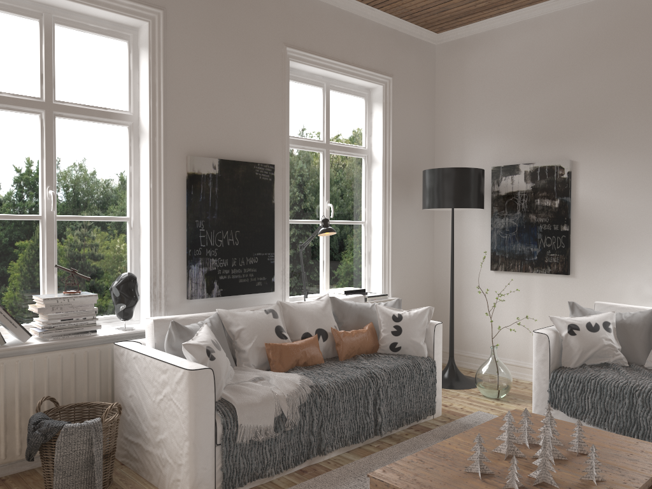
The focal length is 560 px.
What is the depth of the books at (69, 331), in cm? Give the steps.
Edges: (29, 331), (100, 328)
Real size ~ 39.9 cm
Size in pixels = sqrt((100 - 29)**2 + (331 - 328)**2) = 71 px
Distance = focal length * real size / size in pixels = 560 * 39.9 / 71 = 314.7 cm
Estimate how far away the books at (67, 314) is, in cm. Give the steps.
Edges: (39, 317), (97, 311)
Real size ~ 32.6 cm
Size in pixels = sqrt((97 - 39)**2 + (317 - 311)**2) = 58 px
Distance = focal length * real size / size in pixels = 560 * 32.6 / 58 = 314.8 cm
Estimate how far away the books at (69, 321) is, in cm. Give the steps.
Edges: (41, 323), (98, 320)
Real size ~ 31.8 cm
Size in pixels = sqrt((98 - 41)**2 + (323 - 320)**2) = 57 px
Distance = focal length * real size / size in pixels = 560 * 31.8 / 57 = 312.4 cm
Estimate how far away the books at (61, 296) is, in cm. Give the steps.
Edges: (32, 297), (97, 297)
Real size ~ 36.2 cm
Size in pixels = 97 - 32 = 65 px
Distance = focal length * real size / size in pixels = 560 * 36.2 / 65 = 311.9 cm
